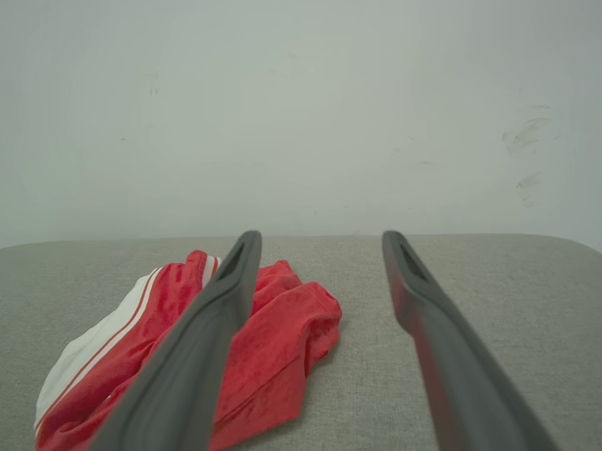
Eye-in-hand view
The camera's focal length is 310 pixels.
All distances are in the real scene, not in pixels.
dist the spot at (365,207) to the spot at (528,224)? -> 13.5 inches
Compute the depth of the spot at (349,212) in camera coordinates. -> 26.4 inches
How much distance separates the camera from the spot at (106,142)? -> 27.9 inches
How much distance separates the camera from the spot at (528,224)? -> 23.9 inches
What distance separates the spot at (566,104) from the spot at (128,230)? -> 39.1 inches
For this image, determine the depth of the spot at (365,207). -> 26.0 inches
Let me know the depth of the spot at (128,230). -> 31.4 inches
